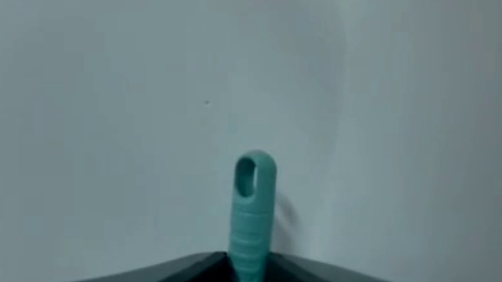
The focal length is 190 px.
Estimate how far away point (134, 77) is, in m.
0.10
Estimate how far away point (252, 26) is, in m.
0.11
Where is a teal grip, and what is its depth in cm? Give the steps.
Pixel: (252, 206)
Edge pixels: (228, 238), (269, 241)
Size in the image = sqrt((269 - 228)^2 + (241 - 238)^2) = 41 px
Physical size: about 2.2 cm
Depth = focal length * physical size / size in the image = 190 * 2.2 / 41 = 10.2 cm
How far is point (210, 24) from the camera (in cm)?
10.3
